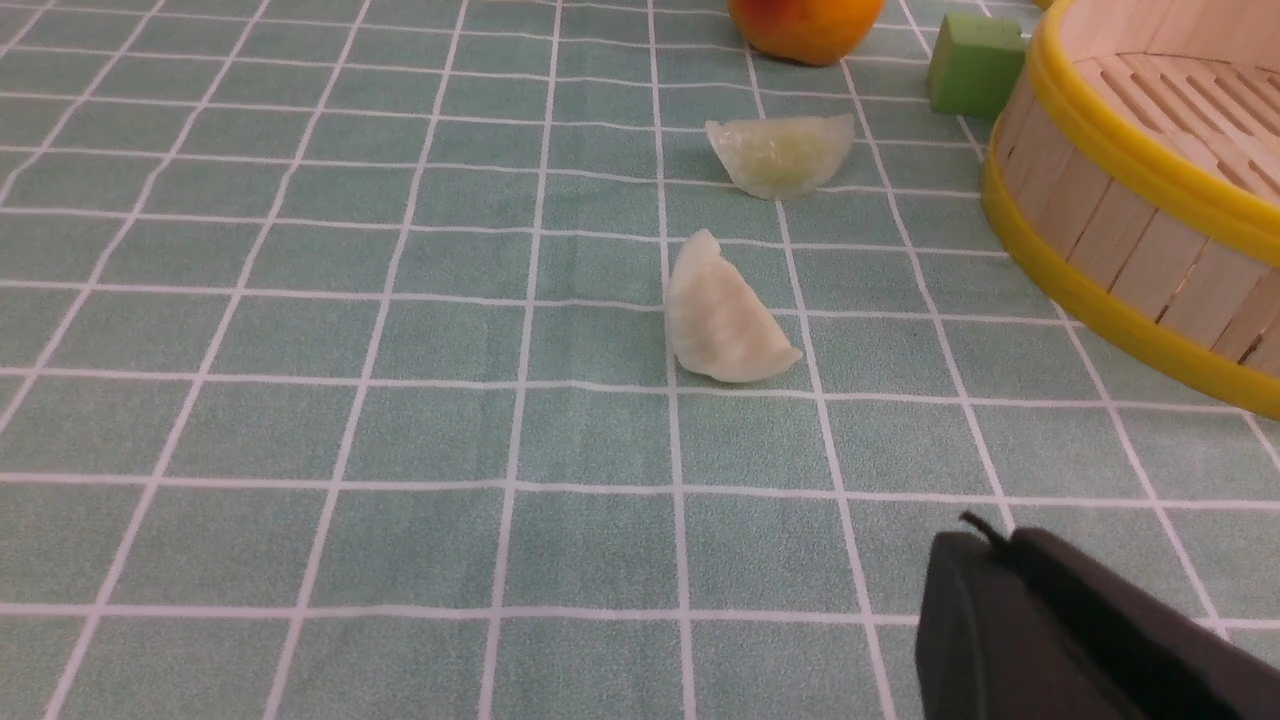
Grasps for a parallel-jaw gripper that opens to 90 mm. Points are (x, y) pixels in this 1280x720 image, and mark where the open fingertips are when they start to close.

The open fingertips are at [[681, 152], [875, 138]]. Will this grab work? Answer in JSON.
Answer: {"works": true}

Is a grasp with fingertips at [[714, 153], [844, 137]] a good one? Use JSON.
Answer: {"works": false, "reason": "too_narrow"}

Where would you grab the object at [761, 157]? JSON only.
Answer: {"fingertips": [[684, 149], [873, 147]]}

